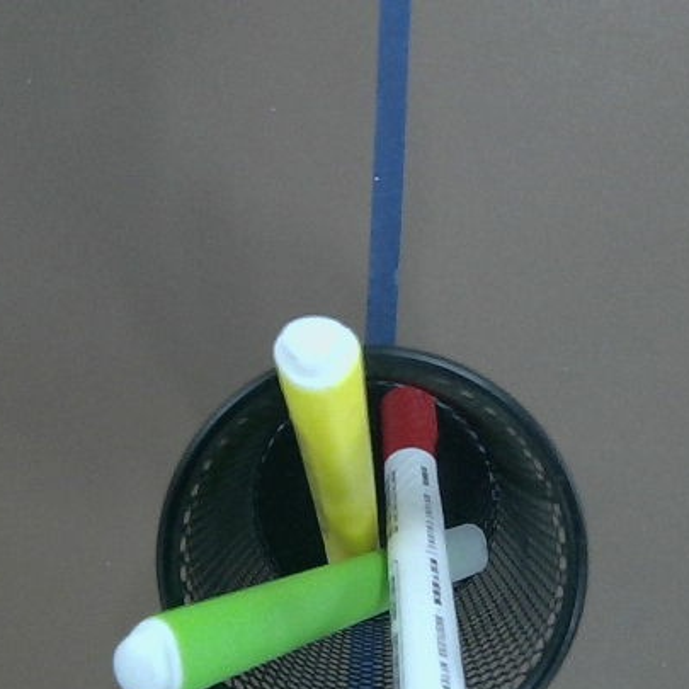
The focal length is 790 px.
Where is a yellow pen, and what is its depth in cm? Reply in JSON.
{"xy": [318, 353], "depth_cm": 14.5}
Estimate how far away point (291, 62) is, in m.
0.26
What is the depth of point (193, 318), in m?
0.26
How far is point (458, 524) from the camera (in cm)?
25.1
